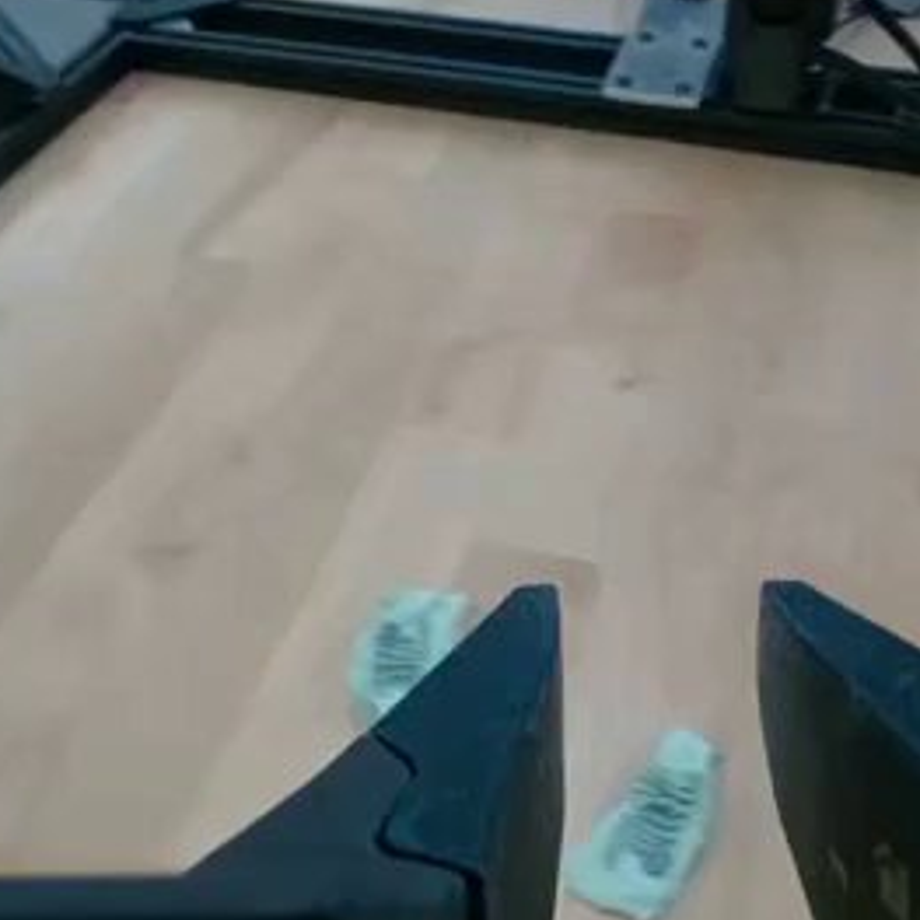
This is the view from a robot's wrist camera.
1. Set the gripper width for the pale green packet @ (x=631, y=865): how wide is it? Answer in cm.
2.6 cm
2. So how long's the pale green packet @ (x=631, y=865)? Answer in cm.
5.6 cm
